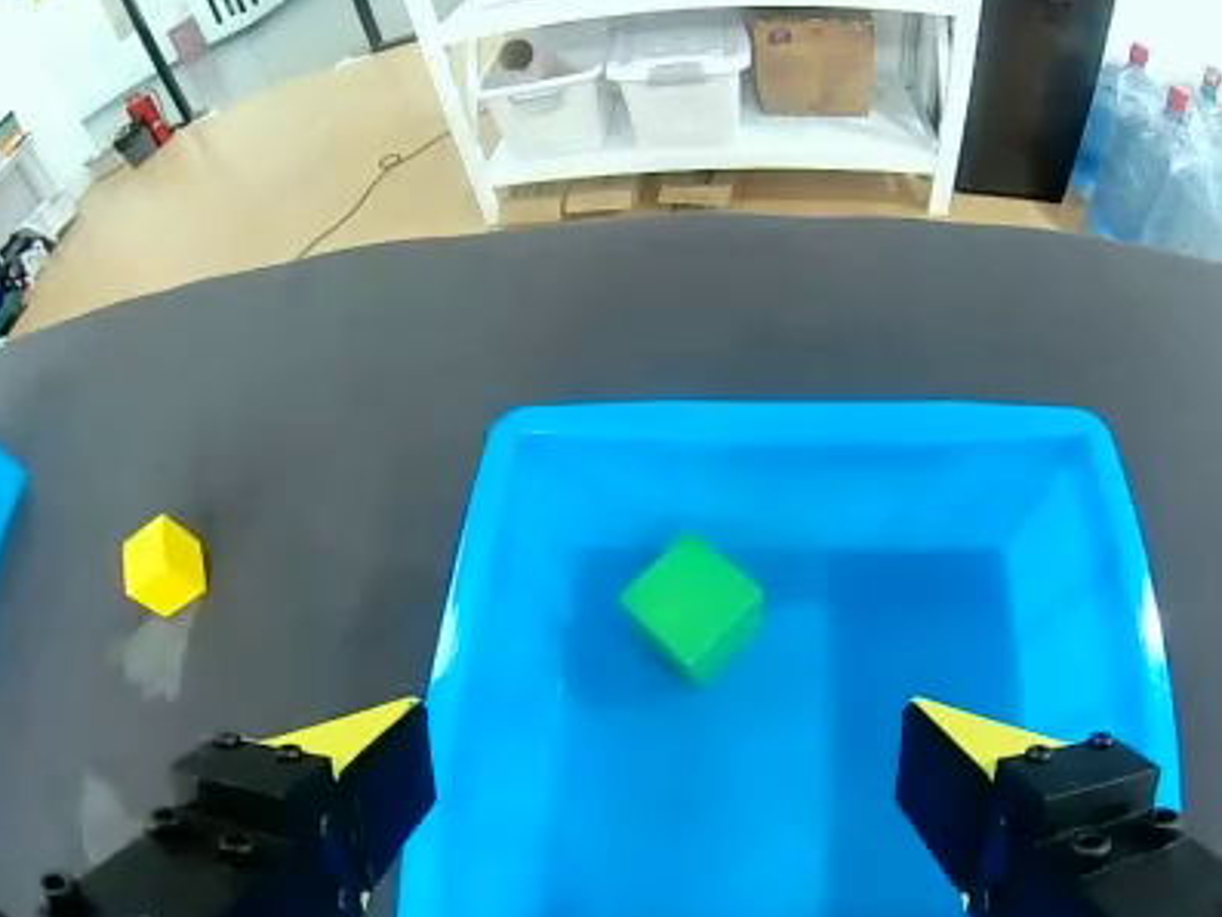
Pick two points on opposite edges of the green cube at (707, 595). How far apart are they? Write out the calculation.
True size ~ 3.2 cm
Edge pixels: (657, 645), (736, 567)
Apparent size = sqrt((736 - 657)**2 + (645 - 567)**2) = 111 px
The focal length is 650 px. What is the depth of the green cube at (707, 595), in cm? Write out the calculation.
Depth = focal length * true size / apparent size = 650 * 3.2 / 111 = 18.7 cm
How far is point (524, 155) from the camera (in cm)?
134.4
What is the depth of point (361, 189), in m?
1.674
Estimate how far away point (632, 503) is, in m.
0.192
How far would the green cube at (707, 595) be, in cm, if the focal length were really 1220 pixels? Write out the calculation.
Depth = focal length * true size / apparent size = 1220 * 3.2 / 111 = 35.2 cm
